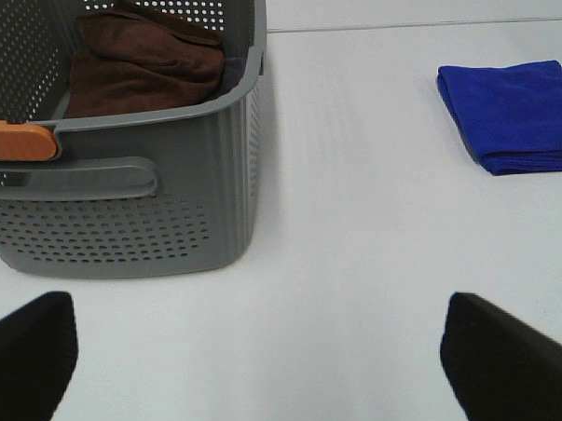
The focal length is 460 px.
What is the distance between the camera and the grey basket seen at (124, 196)? Answer in m. Leave out the unit.
Answer: 0.302
Left or right: which way must the jaws travel to line up with the grey basket?
Answer: left
